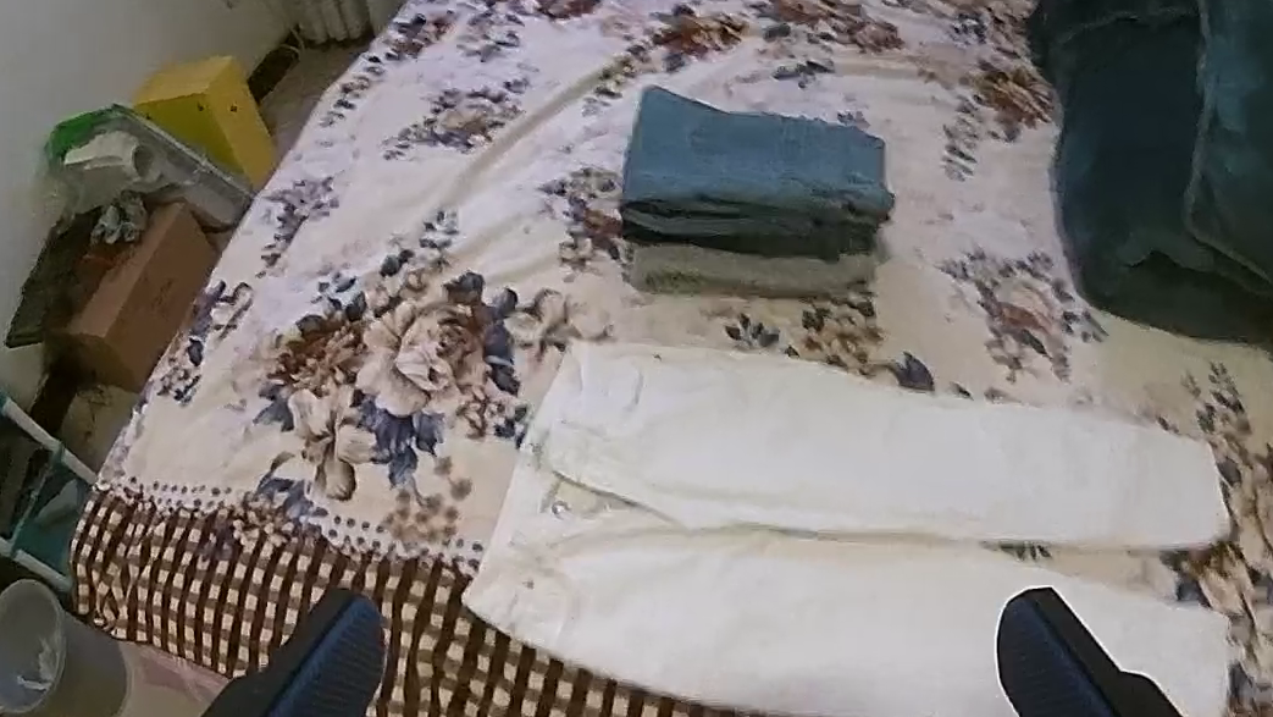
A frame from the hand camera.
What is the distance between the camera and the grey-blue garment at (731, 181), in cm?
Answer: Close to 84.1 centimeters.
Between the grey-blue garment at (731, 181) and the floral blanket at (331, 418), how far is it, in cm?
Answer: Around 56.1 centimeters.
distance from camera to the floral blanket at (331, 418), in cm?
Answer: 84.5 centimeters from the camera.
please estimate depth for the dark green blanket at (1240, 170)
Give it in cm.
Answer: It's 74.7 centimeters away.
